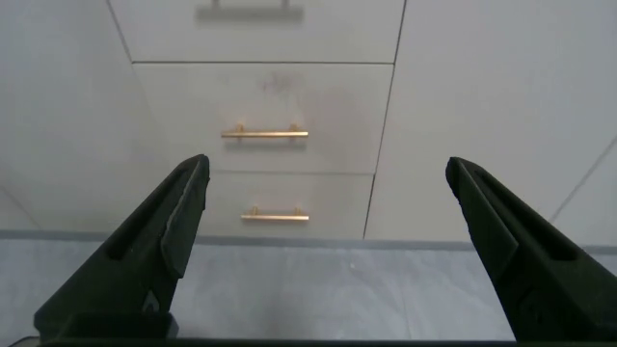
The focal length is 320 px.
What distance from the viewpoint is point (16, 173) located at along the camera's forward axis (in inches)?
24.81

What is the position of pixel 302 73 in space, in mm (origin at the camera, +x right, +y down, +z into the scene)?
(-4, -143, 454)

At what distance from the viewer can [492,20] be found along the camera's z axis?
394 mm

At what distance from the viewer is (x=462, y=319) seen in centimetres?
69.8

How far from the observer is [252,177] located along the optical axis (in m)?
0.604

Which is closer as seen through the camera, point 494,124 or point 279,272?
point 494,124

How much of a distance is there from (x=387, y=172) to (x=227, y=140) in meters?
0.291

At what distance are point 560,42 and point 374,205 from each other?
0.383 m

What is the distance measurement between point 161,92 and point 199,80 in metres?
0.068

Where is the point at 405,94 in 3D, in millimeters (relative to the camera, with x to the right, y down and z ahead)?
(149, -116, 469)

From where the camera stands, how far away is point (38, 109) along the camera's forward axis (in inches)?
20.66

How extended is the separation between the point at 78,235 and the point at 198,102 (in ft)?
2.067

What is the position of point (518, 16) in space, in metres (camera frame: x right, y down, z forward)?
(0.266, -0.195, 0.390)

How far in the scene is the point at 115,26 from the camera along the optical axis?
425 millimetres

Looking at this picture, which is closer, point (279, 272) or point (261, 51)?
point (261, 51)

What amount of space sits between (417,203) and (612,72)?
1.132 feet

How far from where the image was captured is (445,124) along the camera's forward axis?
501 millimetres

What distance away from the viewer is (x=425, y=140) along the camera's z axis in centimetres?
52.3

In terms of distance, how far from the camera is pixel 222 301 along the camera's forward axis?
729 millimetres

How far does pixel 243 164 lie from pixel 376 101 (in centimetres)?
26.1

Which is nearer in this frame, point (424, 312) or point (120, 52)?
point (120, 52)
